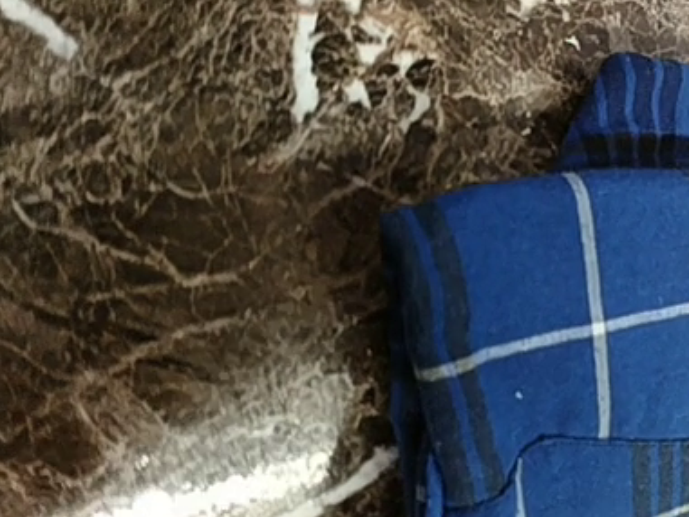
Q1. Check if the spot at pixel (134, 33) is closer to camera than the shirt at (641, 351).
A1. yes

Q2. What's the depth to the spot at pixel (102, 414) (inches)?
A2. The depth is 5.1 inches.

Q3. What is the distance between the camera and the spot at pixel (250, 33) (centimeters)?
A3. 13.4 centimeters from the camera.

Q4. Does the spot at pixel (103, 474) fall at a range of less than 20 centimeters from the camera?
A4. yes

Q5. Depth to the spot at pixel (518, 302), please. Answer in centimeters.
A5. Maybe 13.7 centimeters.

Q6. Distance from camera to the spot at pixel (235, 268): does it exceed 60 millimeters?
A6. yes

